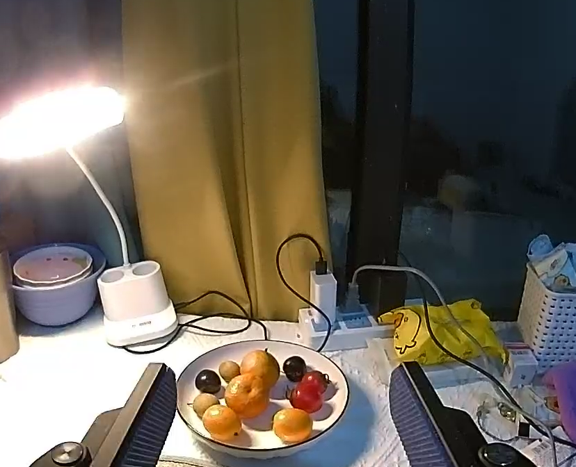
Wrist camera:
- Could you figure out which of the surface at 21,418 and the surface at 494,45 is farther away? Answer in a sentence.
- When the surface at 21,418 and the surface at 494,45 are compared by camera distance, the farther is the surface at 494,45.
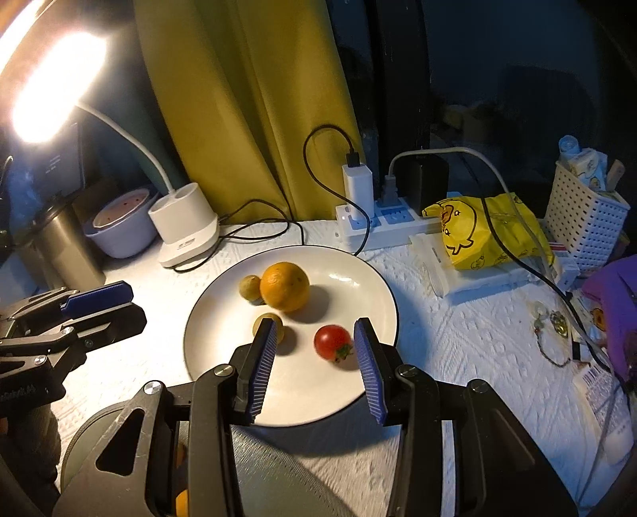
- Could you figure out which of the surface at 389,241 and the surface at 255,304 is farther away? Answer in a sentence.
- When the surface at 389,241 and the surface at 255,304 are compared by camera distance, the farther is the surface at 389,241.
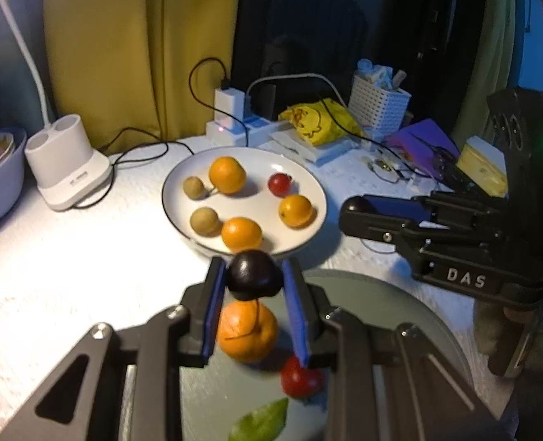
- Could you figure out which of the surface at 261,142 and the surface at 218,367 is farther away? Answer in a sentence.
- When the surface at 261,142 and the surface at 218,367 are compared by camera distance, the farther is the surface at 261,142.
